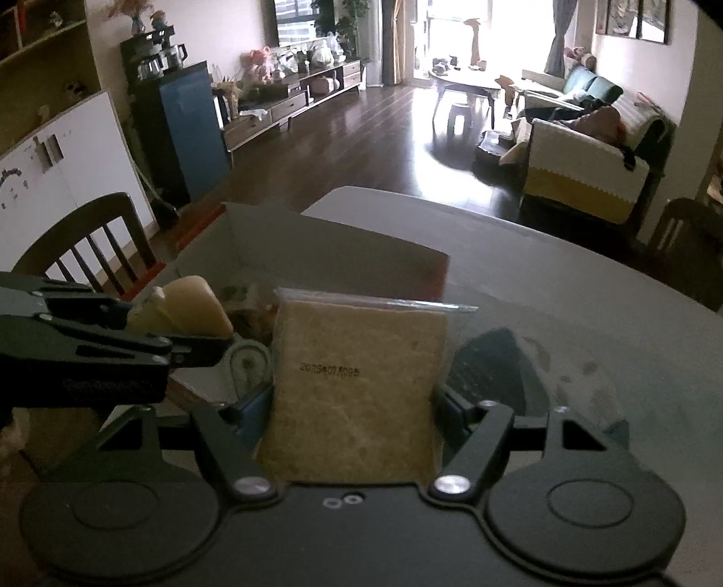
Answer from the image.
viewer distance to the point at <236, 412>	9.5 cm
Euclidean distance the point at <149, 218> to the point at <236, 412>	219.0 cm
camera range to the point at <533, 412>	31.0 cm
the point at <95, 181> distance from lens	134.7 cm
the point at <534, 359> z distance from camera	35.3 cm
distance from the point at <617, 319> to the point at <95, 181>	213.6 cm
